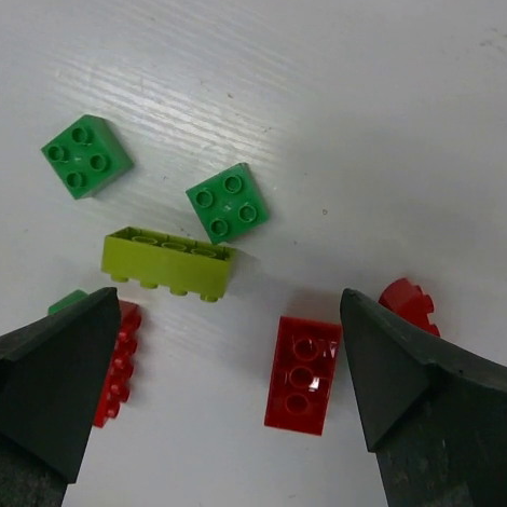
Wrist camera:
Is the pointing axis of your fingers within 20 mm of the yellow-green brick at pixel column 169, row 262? no
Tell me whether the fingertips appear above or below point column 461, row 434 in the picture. In the picture, the fingertips are above point column 461, row 434.
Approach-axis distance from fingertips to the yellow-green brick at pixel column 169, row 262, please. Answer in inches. Estimated 1.8 in.
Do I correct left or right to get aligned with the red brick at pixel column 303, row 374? Right, judging by the image.
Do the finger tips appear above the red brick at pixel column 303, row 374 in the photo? Yes.
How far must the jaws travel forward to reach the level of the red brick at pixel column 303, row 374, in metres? Approximately 0.010 m.
